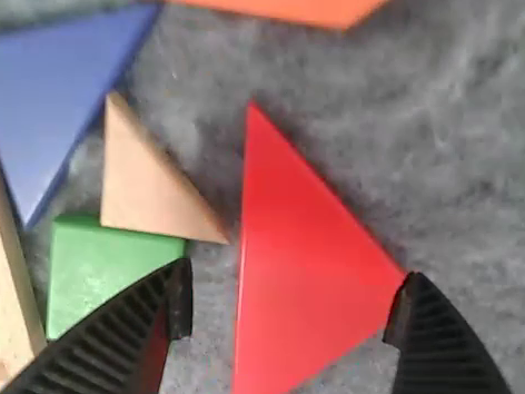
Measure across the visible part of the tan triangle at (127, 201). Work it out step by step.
Real span: about 2.5 cm
Opposite edges: (101, 223), (173, 165)
Span in pixels = sqrt((173 - 101)^2 + (223 - 165)^2) = 92 px
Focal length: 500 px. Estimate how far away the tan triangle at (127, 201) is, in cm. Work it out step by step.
Depth = focal length * real span / span in pixels = 500 * 2.5 / 92 = 13.6 cm
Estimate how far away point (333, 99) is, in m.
0.127
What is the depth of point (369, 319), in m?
0.140
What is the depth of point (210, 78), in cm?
12.6
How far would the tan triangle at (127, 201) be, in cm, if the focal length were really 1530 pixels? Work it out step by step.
Depth = focal length * real span / span in pixels = 1530 * 2.5 / 92 = 41.6 cm
